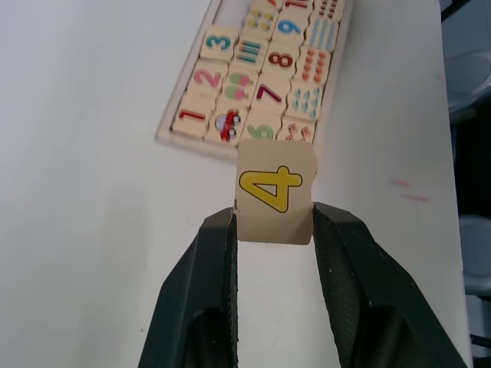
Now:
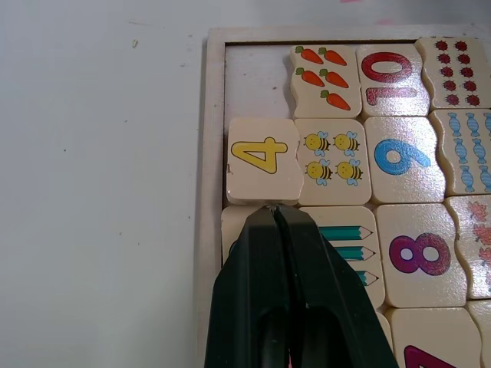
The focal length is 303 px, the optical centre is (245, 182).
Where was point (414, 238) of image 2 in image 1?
[280, 54]
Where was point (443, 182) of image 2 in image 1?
[302, 40]
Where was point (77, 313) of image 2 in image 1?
[144, 46]
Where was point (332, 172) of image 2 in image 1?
[258, 24]
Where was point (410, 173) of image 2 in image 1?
[290, 33]
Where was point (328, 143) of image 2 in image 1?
[261, 15]
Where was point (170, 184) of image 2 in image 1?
[193, 14]
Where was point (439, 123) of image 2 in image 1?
[311, 20]
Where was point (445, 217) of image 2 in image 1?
[296, 51]
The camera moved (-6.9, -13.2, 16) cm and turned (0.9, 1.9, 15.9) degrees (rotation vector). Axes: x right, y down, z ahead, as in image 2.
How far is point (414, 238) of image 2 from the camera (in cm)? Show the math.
Match in image 1: (280, 54)
Lens distortion: small
Corrected for the turn = (280, 54) rotated by (-0.9, -1.9, -15.9) degrees = (234, 56)
Parallax in y = 56 - 238 = -182 px
Pixels from centre = 56 - 182 = -126 px
Depth = (focal length * move down - pixels from centre * move ahead) / parallax = (303 * (-13.2) - (-126) * 16) / (-182) = (-3999.6 - (-2016)) / (-182) = -1983.6 / (-182) = 10.9 cm
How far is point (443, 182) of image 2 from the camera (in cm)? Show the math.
Match in image 1: (302, 40)
Lens distortion: small
Corrected for the turn = (302, 40) rotated by (-0.9, -1.9, -15.9) degrees = (252, 38)
Parallax in x = 252 - 443 = -191 px
Pixels from centre = 252 - 245 = 7 px
Depth = (focal length * move right - pixels from centre * move ahead) / parallax = (303 * (-6.9) - 7 * 16) / (-191) = (-2090.7 - 112) / (-191) = -2202.7 / (-191) = 11.5 cm
